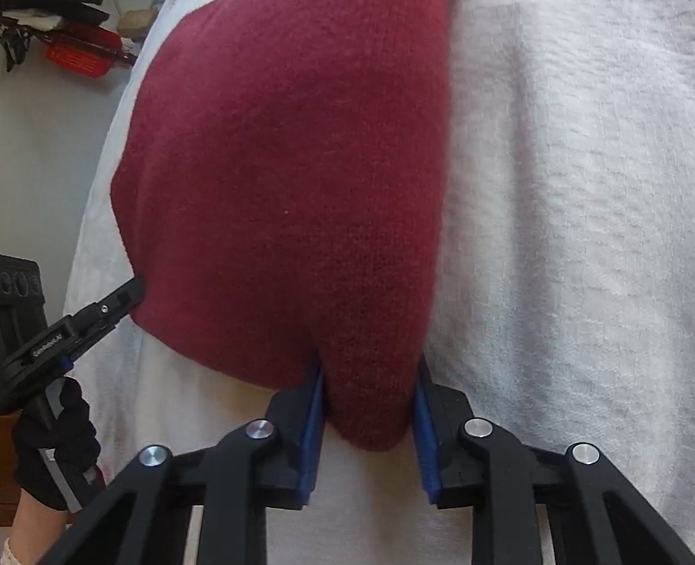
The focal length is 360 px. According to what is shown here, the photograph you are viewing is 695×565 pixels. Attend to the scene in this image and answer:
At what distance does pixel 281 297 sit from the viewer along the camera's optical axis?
14.1cm

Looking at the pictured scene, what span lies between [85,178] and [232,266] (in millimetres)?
2209

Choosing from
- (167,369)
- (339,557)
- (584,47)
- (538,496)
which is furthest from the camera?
(167,369)

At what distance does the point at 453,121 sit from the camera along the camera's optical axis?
11.7 centimetres

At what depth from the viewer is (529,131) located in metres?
0.099

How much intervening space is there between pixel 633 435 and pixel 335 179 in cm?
12.3

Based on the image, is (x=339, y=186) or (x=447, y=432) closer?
(x=447, y=432)

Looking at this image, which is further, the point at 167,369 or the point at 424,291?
the point at 167,369

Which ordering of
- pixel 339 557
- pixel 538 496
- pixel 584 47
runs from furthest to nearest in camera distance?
1. pixel 339 557
2. pixel 584 47
3. pixel 538 496

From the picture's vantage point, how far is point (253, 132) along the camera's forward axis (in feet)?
0.446

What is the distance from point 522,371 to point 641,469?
0.050 metres

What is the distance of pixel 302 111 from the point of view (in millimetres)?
119

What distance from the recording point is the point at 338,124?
113 mm

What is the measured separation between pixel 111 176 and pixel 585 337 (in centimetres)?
68.2

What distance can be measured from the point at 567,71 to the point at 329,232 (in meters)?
0.102

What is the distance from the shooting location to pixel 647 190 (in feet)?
0.243

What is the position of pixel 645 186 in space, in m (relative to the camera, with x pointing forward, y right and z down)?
(0.074, 0.085, -0.027)

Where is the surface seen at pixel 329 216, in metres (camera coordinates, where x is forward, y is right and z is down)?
(0.119, -0.006, -0.022)

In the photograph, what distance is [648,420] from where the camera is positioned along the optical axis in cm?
6.7

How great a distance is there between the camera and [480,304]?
0.344 ft

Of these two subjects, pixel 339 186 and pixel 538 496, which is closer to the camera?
pixel 538 496

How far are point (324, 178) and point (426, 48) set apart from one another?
0.059 metres

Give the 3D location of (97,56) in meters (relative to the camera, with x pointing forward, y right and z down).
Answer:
(1.299, -1.387, -1.192)
